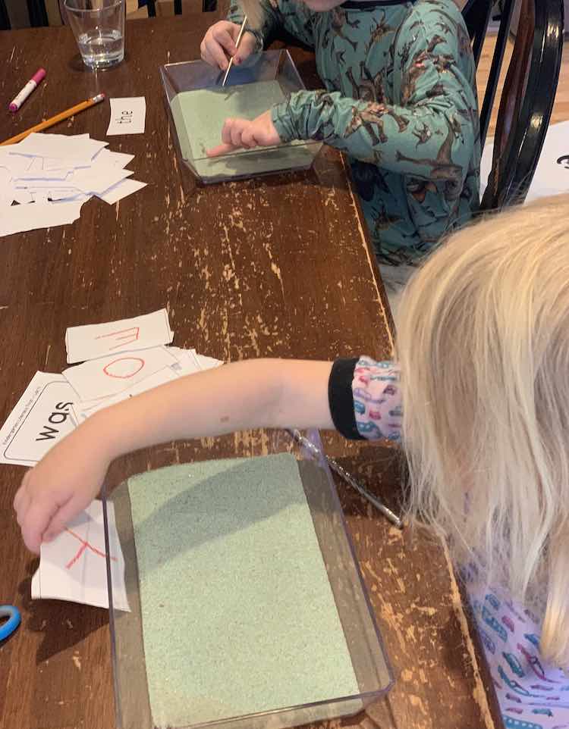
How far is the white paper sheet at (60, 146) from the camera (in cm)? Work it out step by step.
Edges: (0, 146), (103, 148)
Physical span across the view ≈ 16.5 cm
Span in pixels = √((103 - 0)² + (148 - 146)²) = 103 px
Focal length ≈ 760 px
Distance = focal length · physical span / span in pixels = 760 · 16.5 / 103 = 121.7 cm
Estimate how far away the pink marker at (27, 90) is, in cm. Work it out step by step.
Edges: (44, 69), (10, 111)
Physical span across the view ≈ 9.5 cm
Span in pixels = √((44 - 10)² + (111 - 69)²) = 54 px
Distance = focal length · physical span / span in pixels = 760 · 9.5 / 54 = 133.7 cm
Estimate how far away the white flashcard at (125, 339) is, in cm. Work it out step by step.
Edges: (65, 347), (170, 326)
Physical span across the view ≈ 12.6 cm
Span in pixels = √((170 - 65)² + (347 - 326)²) = 107 px
Distance = focal length · physical span / span in pixels = 760 · 12.6 / 107 = 89.5 cm
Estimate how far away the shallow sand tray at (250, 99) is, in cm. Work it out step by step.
Edges: (171, 109), (305, 89)
Physical span across the view ≈ 22.7 cm
Span in pixels = √((305 - 171)² + (109 - 89)²) = 135 px
Distance = focal length · physical span / span in pixels = 760 · 22.7 / 135 = 127.8 cm
